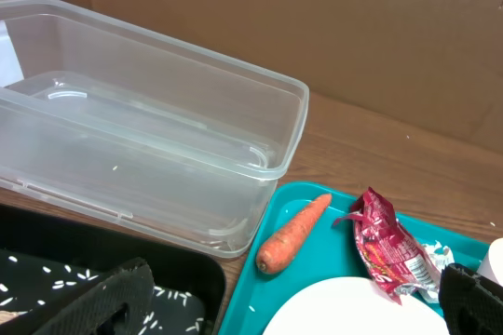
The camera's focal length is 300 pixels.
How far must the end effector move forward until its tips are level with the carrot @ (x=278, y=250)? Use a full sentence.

Along the tool axis, the carrot @ (x=278, y=250) sits beyond the tool tip by 12.5 cm.

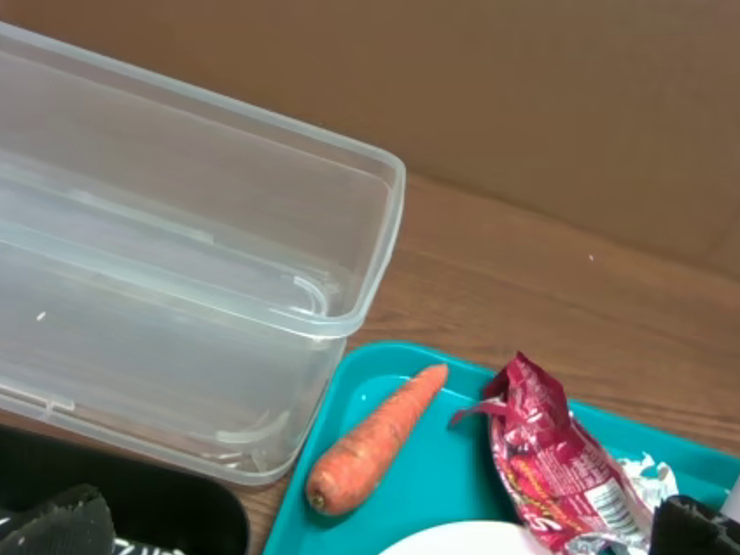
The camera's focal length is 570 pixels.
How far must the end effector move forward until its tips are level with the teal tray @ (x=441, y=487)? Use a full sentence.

Along the tool axis, the teal tray @ (x=441, y=487) sits beyond the tool tip by 15.7 cm.

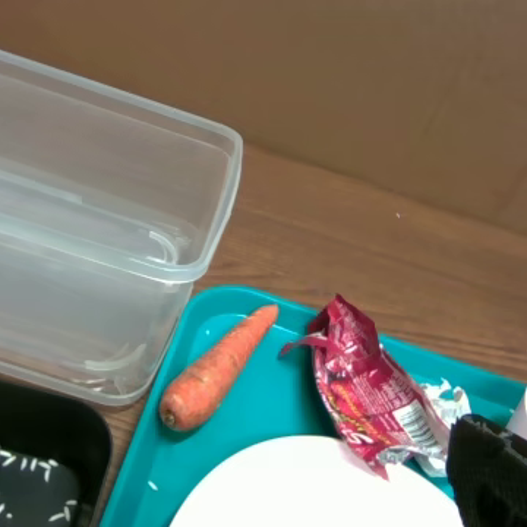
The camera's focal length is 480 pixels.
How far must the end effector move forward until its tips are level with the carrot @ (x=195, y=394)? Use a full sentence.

Along the tool axis, the carrot @ (x=195, y=394) sits beyond the tool tip by 12.5 cm.

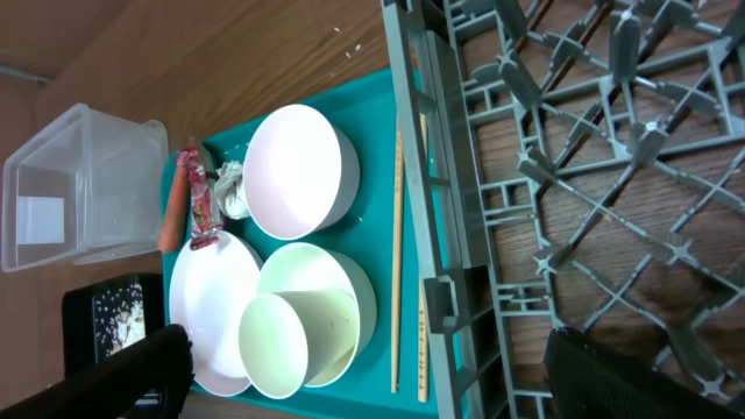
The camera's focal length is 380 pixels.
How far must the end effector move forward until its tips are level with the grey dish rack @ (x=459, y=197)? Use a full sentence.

Along the tool axis, the grey dish rack @ (x=459, y=197) sits beyond the tool tip by 14.7 cm.

